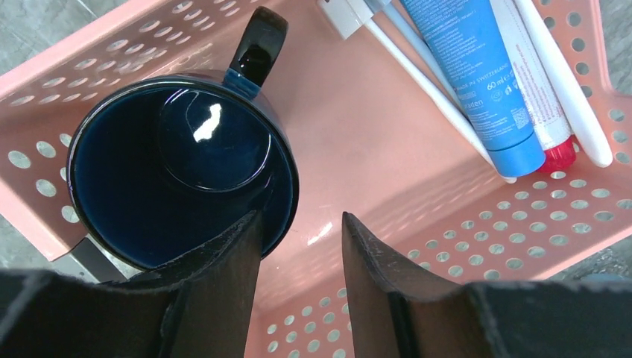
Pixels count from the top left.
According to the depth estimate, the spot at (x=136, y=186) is 0.164 m from the camera.
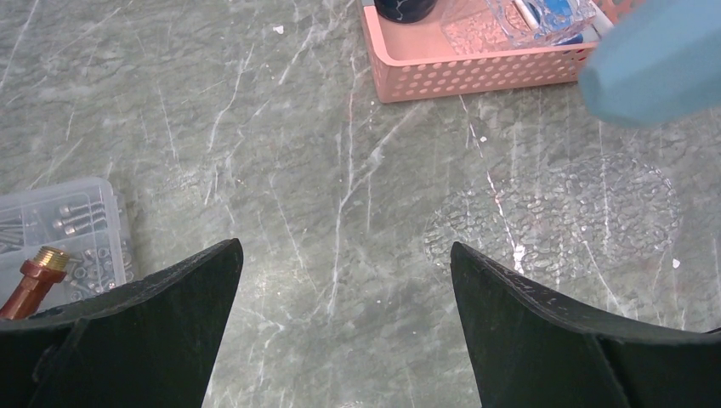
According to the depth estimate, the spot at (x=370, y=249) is 0.364 m from the camera.
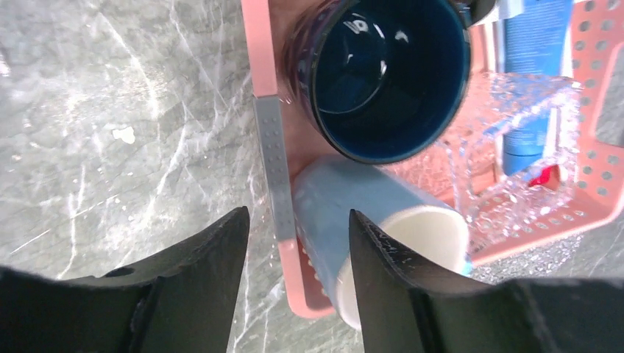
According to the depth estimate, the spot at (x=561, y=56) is 0.247 m from the camera.
